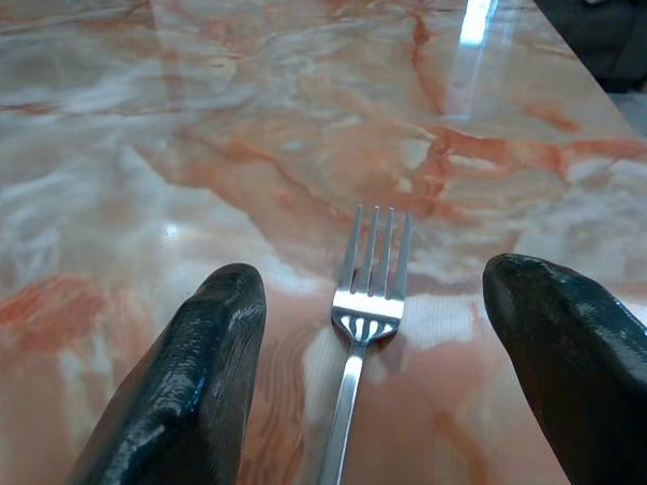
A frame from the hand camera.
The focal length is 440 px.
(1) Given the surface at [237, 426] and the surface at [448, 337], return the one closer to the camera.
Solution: the surface at [237, 426]
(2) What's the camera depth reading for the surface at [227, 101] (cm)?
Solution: approximately 29.5cm
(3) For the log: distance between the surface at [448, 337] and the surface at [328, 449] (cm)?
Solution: approximately 5.3cm
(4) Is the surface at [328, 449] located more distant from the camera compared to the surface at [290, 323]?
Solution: no
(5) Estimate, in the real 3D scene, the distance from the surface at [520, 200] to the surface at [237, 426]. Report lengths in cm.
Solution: approximately 17.3cm
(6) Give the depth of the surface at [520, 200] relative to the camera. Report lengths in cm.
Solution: approximately 20.0cm
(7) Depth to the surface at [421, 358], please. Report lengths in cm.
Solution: approximately 13.3cm
